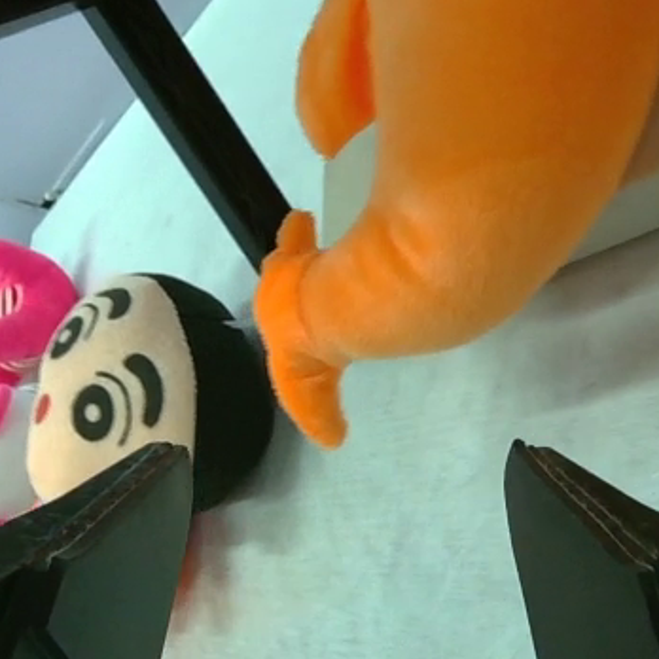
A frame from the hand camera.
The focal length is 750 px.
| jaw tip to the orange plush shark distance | 9 centimeters |
